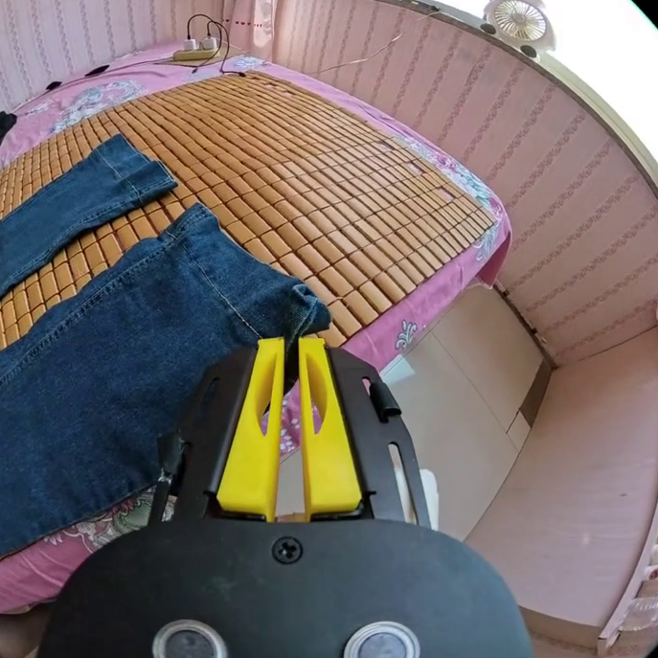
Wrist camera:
From the camera's viewpoint, the farther of pixel <332, 217> and pixel <400, 397> is pixel <400, 397>.
Depth-wise, of pixel <309, 101> and pixel <466, 455>, the nearer is pixel <309, 101>.
Pixel <470, 360> appears at a camera distance of 41.2 inches.
The distance between the lens and pixel <415, 114> is 39.4 inches.
Pixel <415, 114> lies at a distance from pixel <332, 217> of about 44.8 inches.
Straight-line distance, pixel <466, 455> to pixel <309, 101>: 48.1 inches.
The estimated depth of pixel <449, 443> from the camera is 34.5 inches.
